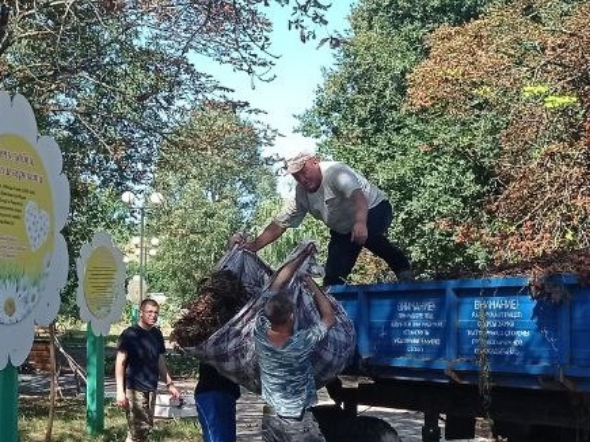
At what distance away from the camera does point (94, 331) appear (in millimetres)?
12033

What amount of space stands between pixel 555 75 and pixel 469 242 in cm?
288

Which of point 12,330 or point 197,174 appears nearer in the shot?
point 12,330

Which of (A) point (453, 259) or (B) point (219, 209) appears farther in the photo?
(B) point (219, 209)

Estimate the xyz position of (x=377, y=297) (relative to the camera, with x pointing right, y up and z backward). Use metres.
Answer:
(0.57, -0.53, -8.20)

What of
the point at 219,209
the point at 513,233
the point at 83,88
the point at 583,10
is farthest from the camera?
the point at 219,209

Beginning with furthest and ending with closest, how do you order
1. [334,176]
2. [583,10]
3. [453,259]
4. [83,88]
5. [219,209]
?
[219,209] > [453,259] > [83,88] > [583,10] > [334,176]

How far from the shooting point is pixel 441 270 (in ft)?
27.0

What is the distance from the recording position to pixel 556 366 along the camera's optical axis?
6178 mm

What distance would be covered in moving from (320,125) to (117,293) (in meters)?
20.3

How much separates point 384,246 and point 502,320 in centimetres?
205

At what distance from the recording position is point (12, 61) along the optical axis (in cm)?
2033

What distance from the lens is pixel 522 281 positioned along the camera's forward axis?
648 centimetres

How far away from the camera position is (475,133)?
25592 millimetres

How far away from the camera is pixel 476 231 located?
39.9ft

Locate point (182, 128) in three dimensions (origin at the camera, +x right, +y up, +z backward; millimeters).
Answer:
(-1944, 1619, -21370)

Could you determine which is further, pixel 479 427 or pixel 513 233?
pixel 513 233

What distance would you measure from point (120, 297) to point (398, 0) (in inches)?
761

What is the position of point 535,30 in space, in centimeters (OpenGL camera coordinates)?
(348, 277, -1720)

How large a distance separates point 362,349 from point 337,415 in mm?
602

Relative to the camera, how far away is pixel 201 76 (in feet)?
68.0

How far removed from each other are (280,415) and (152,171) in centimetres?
1713

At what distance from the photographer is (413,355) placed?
7.67 m
